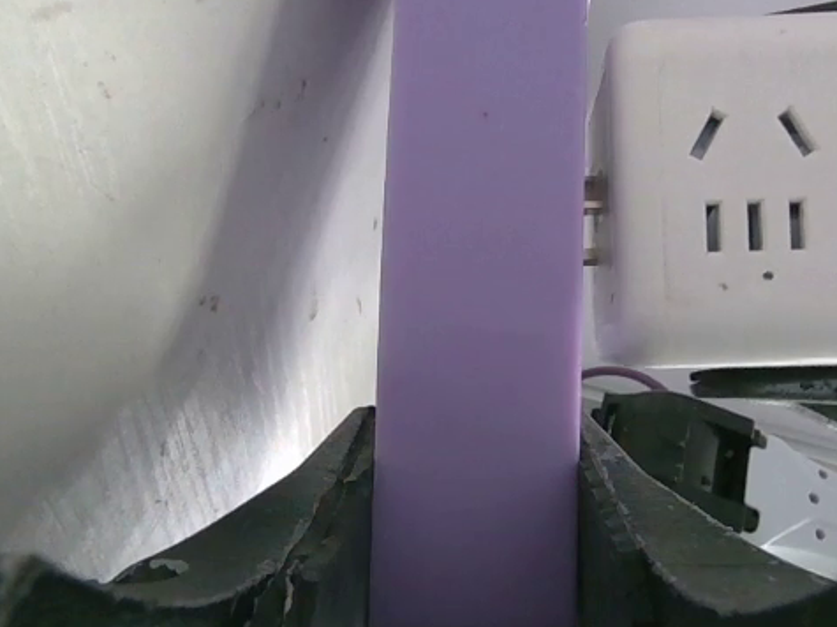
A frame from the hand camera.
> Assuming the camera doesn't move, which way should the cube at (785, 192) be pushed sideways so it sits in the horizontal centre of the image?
left
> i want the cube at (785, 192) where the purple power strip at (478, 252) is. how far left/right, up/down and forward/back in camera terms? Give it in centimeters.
left 5.5, down 1.1, back 0.6
